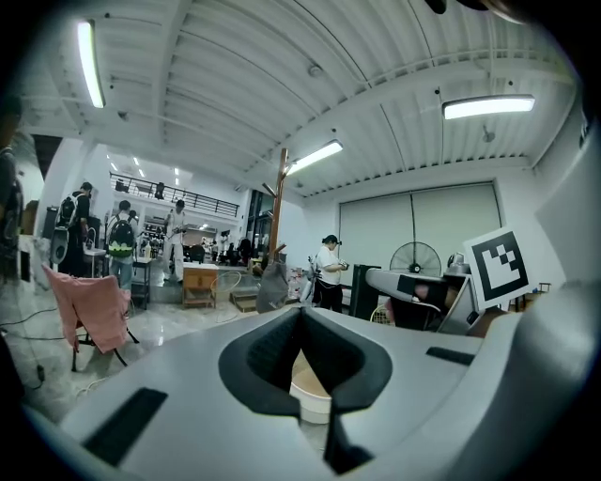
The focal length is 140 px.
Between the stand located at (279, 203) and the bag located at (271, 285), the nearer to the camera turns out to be the bag.
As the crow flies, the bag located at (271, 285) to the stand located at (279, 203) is 0.4 meters.
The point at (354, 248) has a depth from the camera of 3.6 meters.
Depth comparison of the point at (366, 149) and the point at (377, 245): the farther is the point at (377, 245).
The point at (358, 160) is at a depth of 2.6 meters.
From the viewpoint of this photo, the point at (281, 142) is 2.2 meters away.
